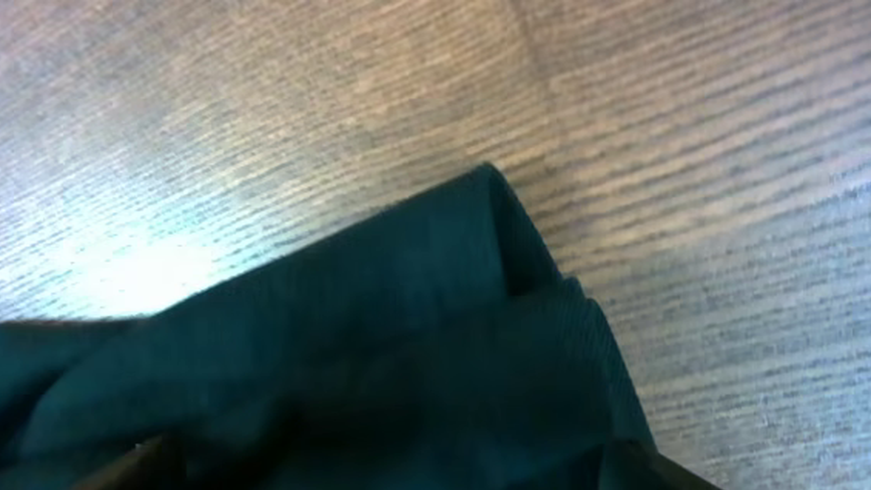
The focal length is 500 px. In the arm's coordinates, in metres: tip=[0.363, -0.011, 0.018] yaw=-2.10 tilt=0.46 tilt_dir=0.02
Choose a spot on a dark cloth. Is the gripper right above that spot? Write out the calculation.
Dark cloth: pixel (386, 384)
Spot straight below the gripper: (426, 423)
Gap right in the picture ≈ -0.010 m
Gap up in the picture ≈ 0.008 m
Picture right, in the arm's axes = (cos(yaw), sin(yaw)) = (cos(-2.10), sin(-2.10)) = (-0.505, -0.863)
Picture up, in the arm's axes = (-sin(yaw), cos(yaw)) = (0.863, -0.505)
Move = gap right · picture right + gap up · picture up = -0.010 · (-0.505, -0.863) + 0.008 · (0.863, -0.505) = (0.012, 0.005) m
New position = tip + move = (0.363, -0.011) + (0.012, 0.005) = (0.375, -0.006) m
Distance to move = √(0.012² + 0.005²) = 0.013 m
Lined up (within 0.02 m)? 0.013 < 0.02, so yes
